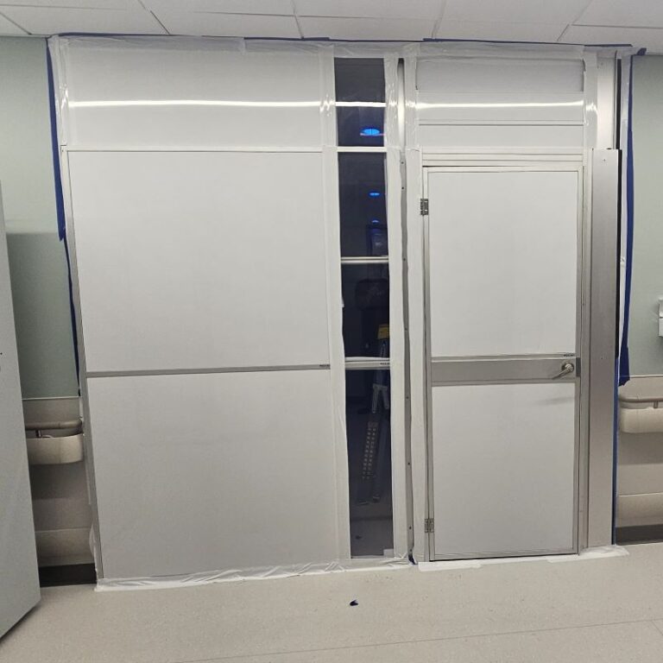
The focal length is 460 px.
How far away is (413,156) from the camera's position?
2.20 m

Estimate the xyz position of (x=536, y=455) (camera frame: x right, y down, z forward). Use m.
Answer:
(1.07, 0.64, 2.38)

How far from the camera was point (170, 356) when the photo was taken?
2.19m

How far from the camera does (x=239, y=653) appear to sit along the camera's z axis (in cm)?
186

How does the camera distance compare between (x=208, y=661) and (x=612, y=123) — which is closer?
(x=208, y=661)

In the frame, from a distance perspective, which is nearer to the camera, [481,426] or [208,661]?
[208,661]

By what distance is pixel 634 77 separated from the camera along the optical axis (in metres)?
2.29

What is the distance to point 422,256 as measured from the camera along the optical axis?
88.2 inches

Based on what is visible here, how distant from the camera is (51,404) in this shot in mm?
2246

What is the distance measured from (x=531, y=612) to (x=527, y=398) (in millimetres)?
969

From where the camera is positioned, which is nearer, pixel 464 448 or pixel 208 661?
pixel 208 661

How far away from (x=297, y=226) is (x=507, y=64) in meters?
1.28

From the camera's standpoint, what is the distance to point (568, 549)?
2.43 metres

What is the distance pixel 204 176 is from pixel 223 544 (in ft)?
5.89

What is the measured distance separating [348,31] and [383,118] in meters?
0.39

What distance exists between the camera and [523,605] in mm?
2086

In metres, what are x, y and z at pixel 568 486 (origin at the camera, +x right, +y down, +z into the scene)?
(1.25, 0.82, 2.41)

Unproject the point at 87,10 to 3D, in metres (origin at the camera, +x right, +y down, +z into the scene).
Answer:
(-0.99, -1.30, 1.85)

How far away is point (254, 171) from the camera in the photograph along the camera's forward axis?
2.13 m

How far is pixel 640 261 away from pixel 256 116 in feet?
6.78

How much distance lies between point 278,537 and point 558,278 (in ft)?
6.29
